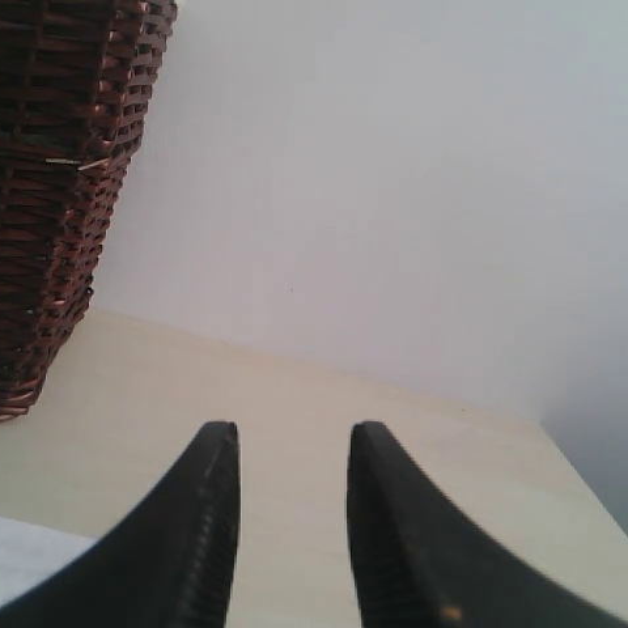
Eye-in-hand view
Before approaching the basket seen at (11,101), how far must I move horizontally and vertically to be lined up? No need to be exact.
6 inches left, 2 inches up
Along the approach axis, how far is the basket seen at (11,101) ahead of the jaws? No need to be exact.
12 inches
